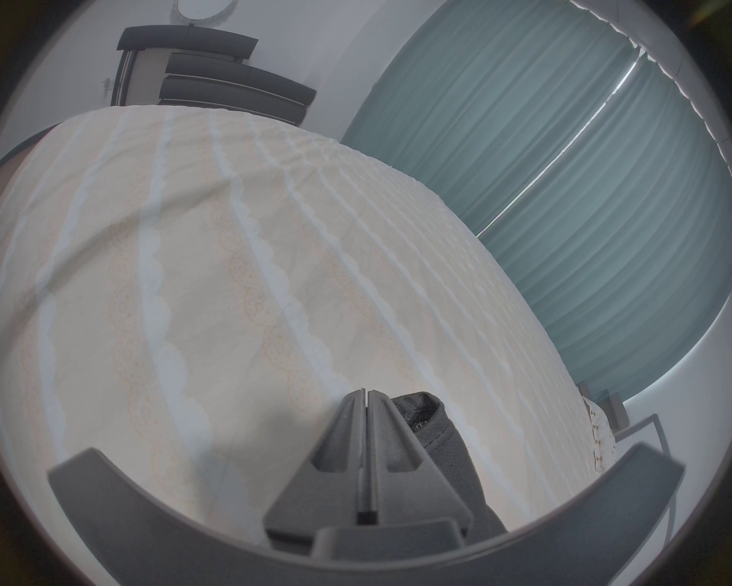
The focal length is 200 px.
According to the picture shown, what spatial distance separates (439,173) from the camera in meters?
1.272

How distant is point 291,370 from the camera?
0.338 feet

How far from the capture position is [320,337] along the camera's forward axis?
0.126 meters

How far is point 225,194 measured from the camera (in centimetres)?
14.8

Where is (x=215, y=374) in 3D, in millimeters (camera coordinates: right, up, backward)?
(-75, -40, -79)

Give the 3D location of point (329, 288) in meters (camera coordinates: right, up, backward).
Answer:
(-0.029, 0.004, -0.156)

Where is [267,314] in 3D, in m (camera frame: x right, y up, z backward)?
(-0.061, -0.013, -0.114)

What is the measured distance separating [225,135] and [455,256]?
48.4cm

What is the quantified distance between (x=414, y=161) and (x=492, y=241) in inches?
33.71

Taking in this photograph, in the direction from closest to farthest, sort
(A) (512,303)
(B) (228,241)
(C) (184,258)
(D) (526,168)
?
(C) (184,258), (B) (228,241), (A) (512,303), (D) (526,168)

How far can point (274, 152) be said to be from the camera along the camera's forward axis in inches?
9.86

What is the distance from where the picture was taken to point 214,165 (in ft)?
0.521

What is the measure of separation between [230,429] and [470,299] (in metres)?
0.352

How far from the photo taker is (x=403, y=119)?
1300 millimetres

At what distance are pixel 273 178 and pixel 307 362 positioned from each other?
21.5 centimetres

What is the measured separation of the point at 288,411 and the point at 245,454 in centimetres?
3.0

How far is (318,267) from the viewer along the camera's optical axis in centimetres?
16.3

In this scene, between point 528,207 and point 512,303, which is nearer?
point 512,303

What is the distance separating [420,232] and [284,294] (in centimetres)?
31.5

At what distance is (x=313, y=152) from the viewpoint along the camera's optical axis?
1.108 ft

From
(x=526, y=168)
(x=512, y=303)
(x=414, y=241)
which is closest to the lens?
(x=414, y=241)

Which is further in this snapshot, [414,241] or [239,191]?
[414,241]

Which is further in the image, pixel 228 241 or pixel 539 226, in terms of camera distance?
pixel 539 226
